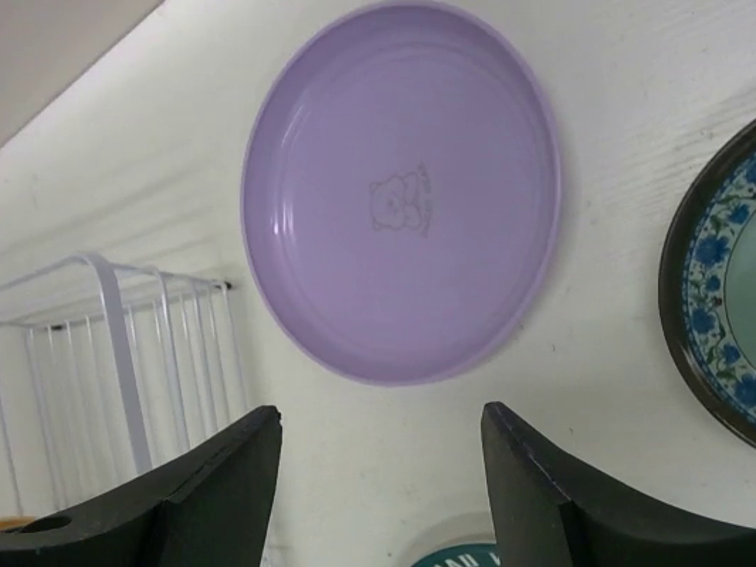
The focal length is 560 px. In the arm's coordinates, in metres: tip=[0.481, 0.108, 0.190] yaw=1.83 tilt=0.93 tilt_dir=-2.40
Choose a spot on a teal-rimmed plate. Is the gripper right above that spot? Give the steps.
Teal-rimmed plate: pixel (755, 277)
Going straight down, the gripper lands at: (555, 357)
Error right in the picture ≈ 0.086 m
Error up in the picture ≈ 0.038 m
Picture right, in the arm's axes = (cos(yaw), sin(yaw)) = (cos(1.83), sin(1.83)) = (-0.256, 0.967)
Picture up, in the arm's axes = (-sin(yaw), cos(yaw)) = (-0.967, -0.256)
Move = error right · picture right + error up · picture up = 0.086 · (-0.256, 0.967) + 0.038 · (-0.967, -0.256) = (-0.059, 0.073) m
Goal = tip + move = (0.481, 0.108) + (-0.059, 0.073) = (0.422, 0.181) m
Distance to move = √((-0.059)² + 0.073²) = 0.094 m
Lined up (within 0.02 m)? 0.094 ≥ 0.02, so no
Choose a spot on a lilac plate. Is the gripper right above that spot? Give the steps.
Lilac plate: pixel (402, 177)
Going straight down, the gripper lands at: (555, 357)
Error right in the picture ≈ -0.086 m
Error up in the picture ≈ 0.098 m
Picture right, in the arm's axes = (cos(yaw), sin(yaw)) = (cos(1.83), sin(1.83)) = (-0.256, 0.967)
Picture up, in the arm's axes = (-sin(yaw), cos(yaw)) = (-0.967, -0.256)
Move = error right · picture right + error up · picture up = -0.086 · (-0.256, 0.967) + 0.098 · (-0.967, -0.256) = (-0.073, -0.108) m
Goal = tip + move = (0.481, 0.108) + (-0.073, -0.108) = (0.408, 0.000) m
Distance to move = √((-0.073)² + (-0.108)²) = 0.130 m
Lined up (within 0.02 m)? 0.130 ≥ 0.02, so no
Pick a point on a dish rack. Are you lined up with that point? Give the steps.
Dish rack: pixel (92, 367)
Going straight down, the gripper lands at: (555, 357)
Error right in the picture ≈ -0.411 m
Error up in the picture ≈ -0.029 m
Picture right, in the arm's axes = (cos(yaw), sin(yaw)) = (cos(1.83), sin(1.83)) = (-0.256, 0.967)
Picture up, in the arm's axes = (-sin(yaw), cos(yaw)) = (-0.967, -0.256)
Move = error right · picture right + error up · picture up = -0.411 · (-0.256, 0.967) + (-0.029) · (-0.967, -0.256) = (0.133, -0.390) m
Goal = tip + move = (0.481, 0.108) + (0.133, -0.390) = (0.614, -0.282) m
Distance to move = √(0.133² + (-0.390)²) = 0.412 m
Lined up (within 0.02 m)? 0.412 ≥ 0.02, so no
